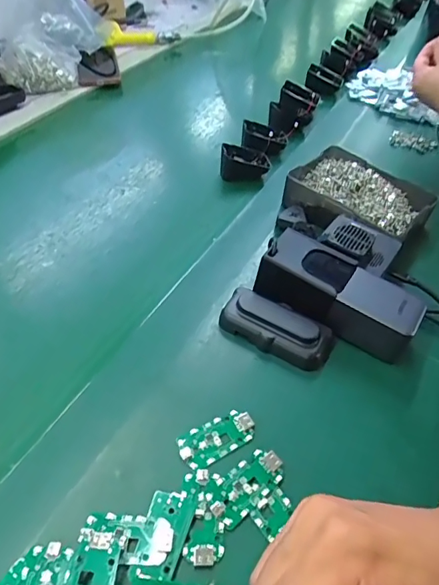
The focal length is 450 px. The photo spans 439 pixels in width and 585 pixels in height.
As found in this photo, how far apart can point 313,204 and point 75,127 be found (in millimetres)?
542

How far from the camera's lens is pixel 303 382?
1.383 ft

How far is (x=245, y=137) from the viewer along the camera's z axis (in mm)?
671

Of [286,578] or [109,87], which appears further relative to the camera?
[109,87]

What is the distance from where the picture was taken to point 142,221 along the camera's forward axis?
22.64 inches

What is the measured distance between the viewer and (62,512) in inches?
13.07

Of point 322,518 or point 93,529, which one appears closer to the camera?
point 322,518

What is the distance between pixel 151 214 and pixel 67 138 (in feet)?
1.338

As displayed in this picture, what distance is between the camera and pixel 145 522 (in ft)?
1.057

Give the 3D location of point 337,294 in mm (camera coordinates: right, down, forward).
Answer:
(110, 2, 423)

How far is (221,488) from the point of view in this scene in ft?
1.127

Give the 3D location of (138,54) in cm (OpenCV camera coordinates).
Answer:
(-18.7, -54.8, 104.7)

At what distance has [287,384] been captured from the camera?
423 millimetres

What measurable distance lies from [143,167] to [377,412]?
1.518ft

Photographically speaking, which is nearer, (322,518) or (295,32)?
(322,518)

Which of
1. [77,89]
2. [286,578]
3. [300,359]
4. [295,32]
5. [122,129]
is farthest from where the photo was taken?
[295,32]

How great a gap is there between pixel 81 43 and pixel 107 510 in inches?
29.54

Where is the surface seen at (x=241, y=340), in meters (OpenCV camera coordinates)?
(0.021, 0.046, 0.441)

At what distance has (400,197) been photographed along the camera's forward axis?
1.886 feet

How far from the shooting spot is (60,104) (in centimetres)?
83.2

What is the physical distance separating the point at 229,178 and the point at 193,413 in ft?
1.082

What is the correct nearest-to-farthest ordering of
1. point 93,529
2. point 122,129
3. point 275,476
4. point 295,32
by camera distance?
point 93,529 → point 275,476 → point 122,129 → point 295,32

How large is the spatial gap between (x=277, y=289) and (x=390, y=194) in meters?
0.221
